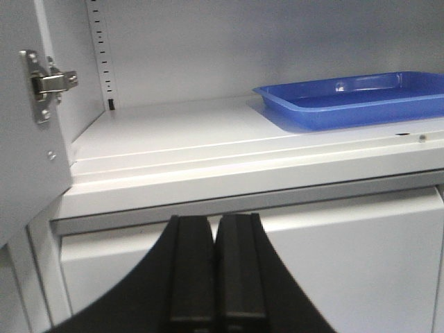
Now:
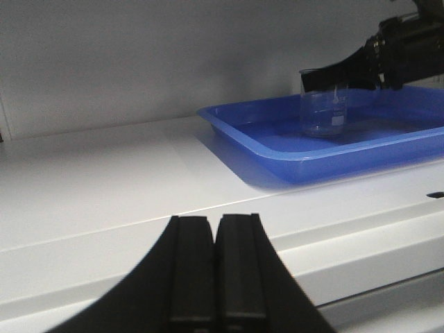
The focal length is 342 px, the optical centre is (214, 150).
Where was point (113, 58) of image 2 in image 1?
[192, 50]
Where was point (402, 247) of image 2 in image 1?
[367, 156]
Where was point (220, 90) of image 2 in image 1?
[272, 75]
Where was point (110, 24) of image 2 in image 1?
[192, 25]
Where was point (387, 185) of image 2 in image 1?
[374, 130]
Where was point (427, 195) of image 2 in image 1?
[395, 134]
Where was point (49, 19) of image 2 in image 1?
[150, 22]
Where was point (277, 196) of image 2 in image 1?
[301, 135]
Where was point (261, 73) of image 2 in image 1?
[308, 61]
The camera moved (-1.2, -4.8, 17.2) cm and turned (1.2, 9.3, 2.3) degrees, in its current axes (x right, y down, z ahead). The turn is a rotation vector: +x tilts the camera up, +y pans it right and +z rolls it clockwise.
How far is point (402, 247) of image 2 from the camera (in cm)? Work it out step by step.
Same point in image 1: (367, 156)
Lens distortion: small
With the camera's turn undone = (367, 156) rotated by (-1.2, -9.3, -2.3) degrees = (305, 158)
Shift in x = 305 - 402 = -97 px
Pixels from centre = 305 - 214 = 91 px
Depth = (focal length * move right - pixels from centre * move ahead) / shift = (342 * (-1.2) - 91 * 17.2) / (-97) = (-410.4 - 1565.2) / (-97) = -1975.6 / (-97) = 20.4 cm
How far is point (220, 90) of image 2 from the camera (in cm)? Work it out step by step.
Same point in image 1: (272, 75)
Lens distortion: small
With the camera's turn undone = (272, 75) rotated by (-1.2, -9.3, -2.3) degrees = (213, 82)
Shift in y = 82 - 90 = -8 px, too small to triangulate
Depth ≈ 60.9 cm
